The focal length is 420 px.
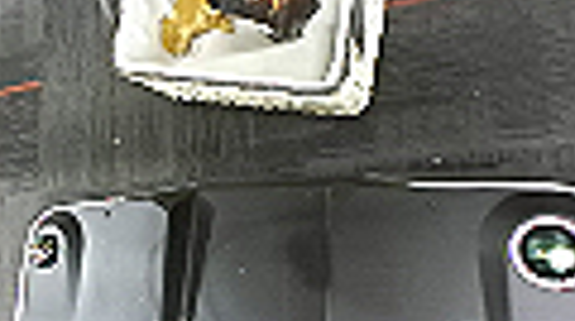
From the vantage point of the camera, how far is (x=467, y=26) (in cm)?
63.4

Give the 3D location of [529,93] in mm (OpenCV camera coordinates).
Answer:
(333, -94, 602)

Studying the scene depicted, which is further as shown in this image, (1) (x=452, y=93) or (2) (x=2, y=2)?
(2) (x=2, y=2)

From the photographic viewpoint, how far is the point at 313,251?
0.448 m

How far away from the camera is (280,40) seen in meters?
0.707

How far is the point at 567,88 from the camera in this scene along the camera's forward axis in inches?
23.12

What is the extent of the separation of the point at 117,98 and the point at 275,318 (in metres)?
0.603

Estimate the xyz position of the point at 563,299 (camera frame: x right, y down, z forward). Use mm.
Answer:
(208, 105, 338)

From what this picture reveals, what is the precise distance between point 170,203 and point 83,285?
0.150 metres

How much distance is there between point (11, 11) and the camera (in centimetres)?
97.3

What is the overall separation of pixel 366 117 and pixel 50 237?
0.485m

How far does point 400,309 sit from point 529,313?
98 mm

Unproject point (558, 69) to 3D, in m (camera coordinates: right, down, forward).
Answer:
(0.366, -0.124, 0.593)

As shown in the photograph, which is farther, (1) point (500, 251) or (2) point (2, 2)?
(2) point (2, 2)

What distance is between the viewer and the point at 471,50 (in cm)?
63.0

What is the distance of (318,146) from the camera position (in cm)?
69.7

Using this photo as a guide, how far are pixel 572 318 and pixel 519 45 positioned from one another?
40.9 centimetres

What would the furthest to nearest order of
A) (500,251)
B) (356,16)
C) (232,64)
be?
(232,64), (356,16), (500,251)

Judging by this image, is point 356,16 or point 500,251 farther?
point 356,16

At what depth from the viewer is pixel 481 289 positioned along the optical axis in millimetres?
363

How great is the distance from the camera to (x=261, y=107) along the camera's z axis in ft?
2.391

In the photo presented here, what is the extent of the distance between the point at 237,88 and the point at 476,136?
1.146 ft

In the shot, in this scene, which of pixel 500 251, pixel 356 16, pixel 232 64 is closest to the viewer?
pixel 500 251
